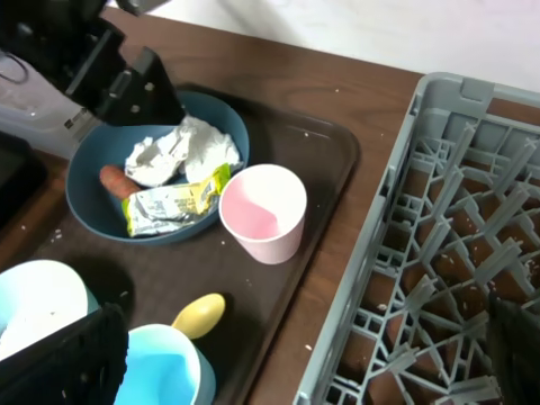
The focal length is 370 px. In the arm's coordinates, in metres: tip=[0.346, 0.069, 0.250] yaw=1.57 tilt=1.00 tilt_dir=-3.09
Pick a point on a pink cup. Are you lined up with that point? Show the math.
Pink cup: pixel (263, 214)
Where the gripper would land if lowered vertically: (319, 393)
Gap right in the image ≈ -0.055 m
Gap up in the image ≈ 0.166 m
Image right, in the arm's axes = (cos(yaw), sin(yaw)) = (cos(1.57), sin(1.57)) = (0.001, 1.000)
Image up, in the arm's axes = (-sin(yaw), cos(yaw)) = (-1.000, 0.001)
Move = gap right × image right + gap up × image up = -0.055 × (0.001, 1.000) + 0.166 × (-1.000, 0.001) = (-0.166, -0.055) m
Target = tip + move = (0.346, 0.069) + (-0.166, -0.055) = (0.180, 0.014) m
Length of the move = √((-0.166)² + (-0.055)²) = 0.175 m
Lined up (within 0.02 m)? 0.175 ≥ 0.02, so no
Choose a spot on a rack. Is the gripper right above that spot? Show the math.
Rack: pixel (505, 248)
Where the gripper would land if lowered vertically: (319, 393)
Gap right in the image ≈ 0.144 m
Gap up in the image ≈ 0.100 m
Image right, in the arm's axes = (cos(yaw), sin(yaw)) = (cos(1.57), sin(1.57)) = (0.001, 1.000)
Image up, in the arm's axes = (-sin(yaw), cos(yaw)) = (-1.000, 0.001)
Move = gap right × image right + gap up × image up = 0.144 × (0.001, 1.000) + 0.100 × (-1.000, 0.001) = (-0.100, 0.144) m
Target = tip + move = (0.346, 0.069) + (-0.100, 0.144) = (0.246, 0.213) m
Length of the move = √((-0.100)² + 0.144²) = 0.175 m
Lined up (within 0.02 m)? 0.175 ≥ 0.02, so no
